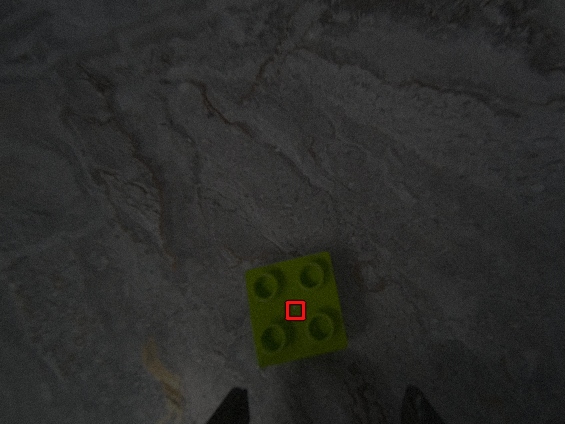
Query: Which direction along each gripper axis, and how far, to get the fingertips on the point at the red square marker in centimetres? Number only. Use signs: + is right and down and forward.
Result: (-1.1, -1.9, 1.9)
